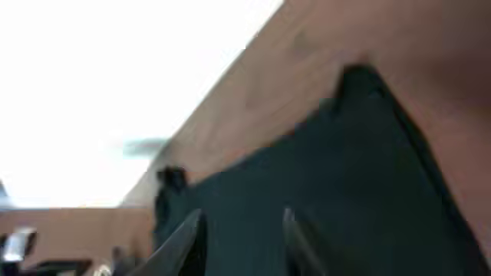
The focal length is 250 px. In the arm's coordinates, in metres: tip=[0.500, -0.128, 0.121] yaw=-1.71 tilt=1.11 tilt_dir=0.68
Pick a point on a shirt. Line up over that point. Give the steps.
Shirt: at (346, 169)
Going straight down, the gripper lands at: (405, 214)
Offset right in the image ≈ -0.040 m
Offset up in the image ≈ 0.035 m
Image right, in the arm's axes = (cos(yaw), sin(yaw)) = (cos(-1.71), sin(-1.71)) = (-0.139, -0.990)
Image up, in the arm's axes = (-sin(yaw), cos(yaw)) = (0.990, -0.139)
Move = offset right × image right + offset up × image up = -0.040 × (-0.139, -0.990) + 0.035 × (0.990, -0.139) = (0.040, 0.035) m
Target = tip + move = (0.500, -0.128) + (0.040, 0.035) = (0.540, -0.093) m
Length of the move = √(0.040² + 0.035²) = 0.053 m
Lined up before moving (within 0.02 m)? 0.053 ≥ 0.02, so no
